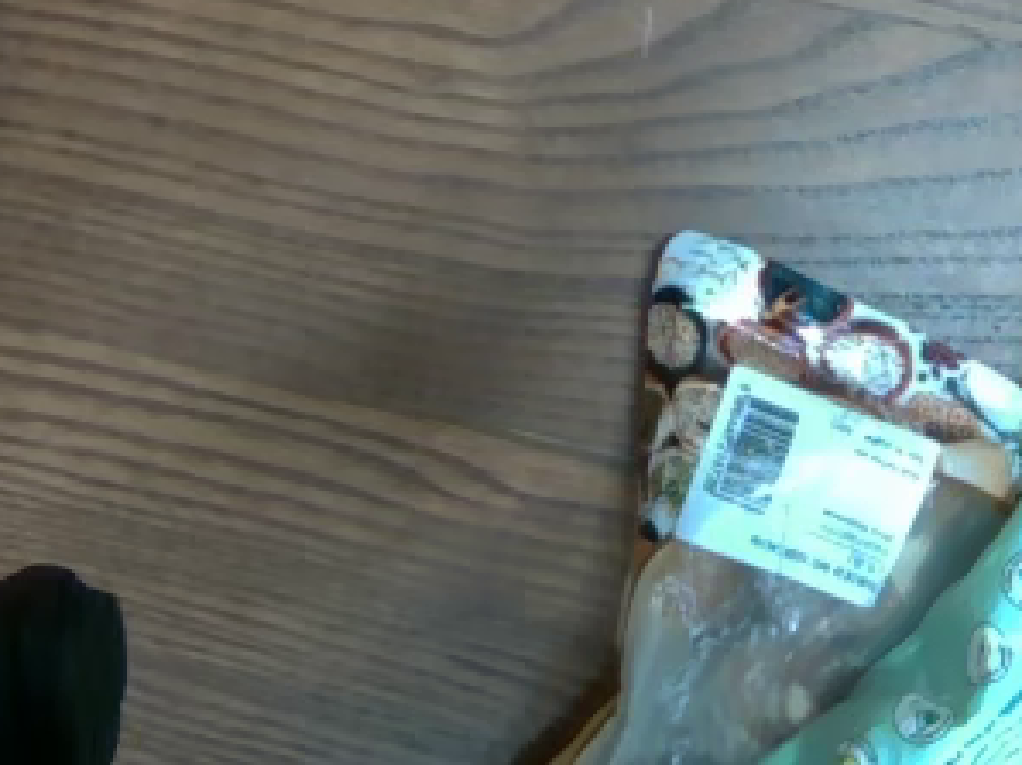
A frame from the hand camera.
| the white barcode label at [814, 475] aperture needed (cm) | 4.8 |
